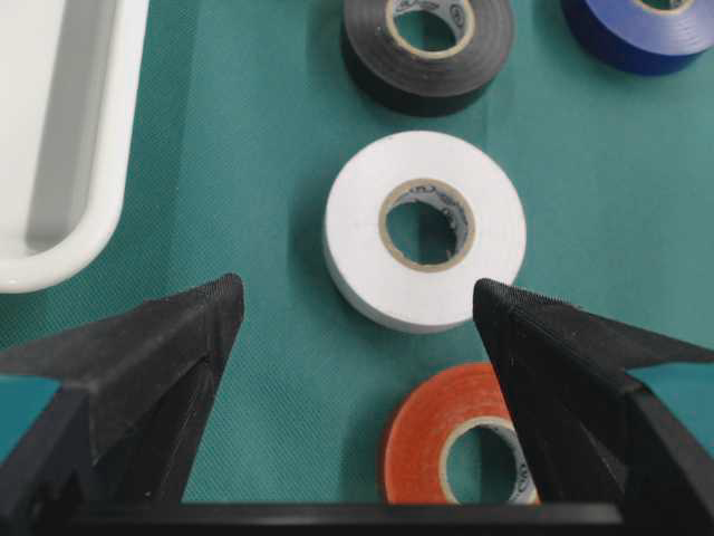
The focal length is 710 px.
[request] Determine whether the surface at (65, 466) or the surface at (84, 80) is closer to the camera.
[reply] surface at (65, 466)
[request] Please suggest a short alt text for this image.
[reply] Gripper above colourful tape rolls
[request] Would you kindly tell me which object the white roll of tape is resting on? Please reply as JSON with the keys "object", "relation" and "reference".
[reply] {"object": "white roll of tape", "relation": "on", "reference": "green surface"}
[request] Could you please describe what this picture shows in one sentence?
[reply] A robot's or hand-held gripper's dark fingers reach over a green surface holding several rolls of tape in different colours, with part of a white container at the upper left.
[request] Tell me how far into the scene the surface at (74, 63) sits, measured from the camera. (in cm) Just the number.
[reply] 28.0
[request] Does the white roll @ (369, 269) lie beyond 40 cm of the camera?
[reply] no
